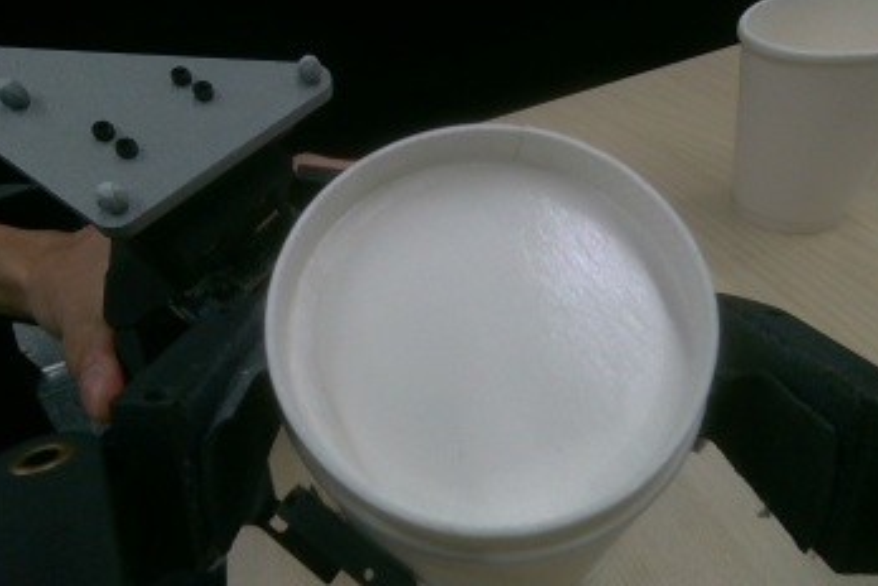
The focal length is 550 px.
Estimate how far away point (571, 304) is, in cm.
8.6
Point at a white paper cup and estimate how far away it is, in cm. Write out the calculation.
Pixel: (493, 314)
Edges: (318, 198), (660, 490)
Apparent size = √((660 - 318)² + (490 - 198)²) = 450 px
Real size ≈ 6.5 cm
Depth = focal length × real size / apparent size = 550 × 6.5 / 450 = 7.9 cm
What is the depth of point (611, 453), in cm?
7.5
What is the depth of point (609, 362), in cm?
8.2
